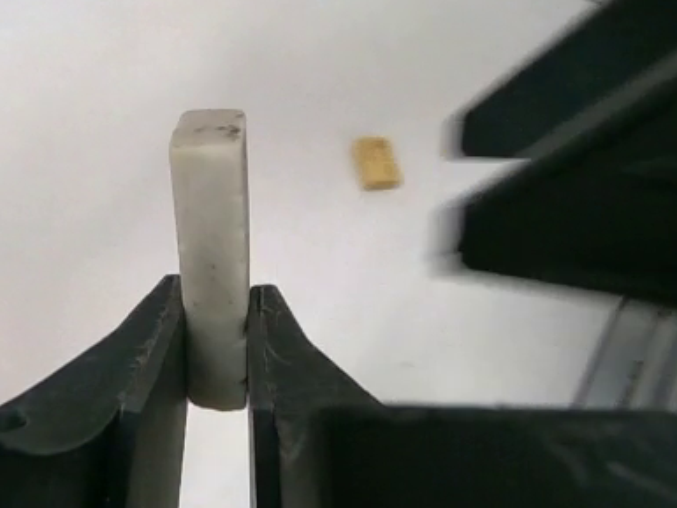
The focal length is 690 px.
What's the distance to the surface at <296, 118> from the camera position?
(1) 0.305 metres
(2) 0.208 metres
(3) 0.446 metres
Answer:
(3)
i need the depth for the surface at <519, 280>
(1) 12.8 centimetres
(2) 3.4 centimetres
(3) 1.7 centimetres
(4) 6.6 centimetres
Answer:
(1)
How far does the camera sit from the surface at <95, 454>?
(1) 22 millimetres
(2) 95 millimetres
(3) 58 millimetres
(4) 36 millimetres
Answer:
(3)
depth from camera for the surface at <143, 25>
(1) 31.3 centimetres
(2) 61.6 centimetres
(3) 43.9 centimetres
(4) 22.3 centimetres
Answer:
(3)
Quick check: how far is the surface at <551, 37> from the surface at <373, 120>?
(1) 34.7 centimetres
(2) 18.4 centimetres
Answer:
(2)
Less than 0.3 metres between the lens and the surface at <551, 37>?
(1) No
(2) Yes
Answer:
(1)
